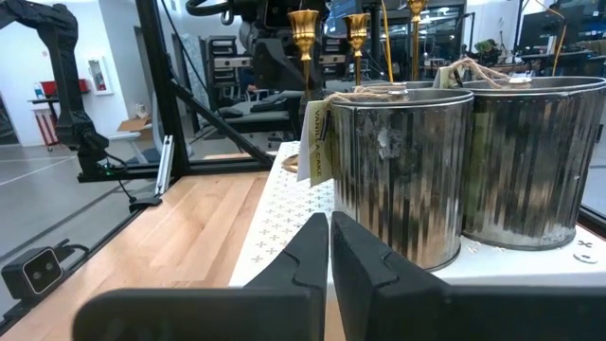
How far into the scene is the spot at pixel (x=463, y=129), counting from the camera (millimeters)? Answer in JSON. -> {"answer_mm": 147}
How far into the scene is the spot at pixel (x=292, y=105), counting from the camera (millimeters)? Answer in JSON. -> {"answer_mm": 1121}
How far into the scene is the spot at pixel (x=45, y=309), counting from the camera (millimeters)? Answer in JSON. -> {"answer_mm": 358}
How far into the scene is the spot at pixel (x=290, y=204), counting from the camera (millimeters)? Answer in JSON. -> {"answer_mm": 261}
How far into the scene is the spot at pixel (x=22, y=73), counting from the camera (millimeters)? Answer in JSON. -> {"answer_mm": 4163}
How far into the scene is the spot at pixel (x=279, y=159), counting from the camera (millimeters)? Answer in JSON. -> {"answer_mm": 383}
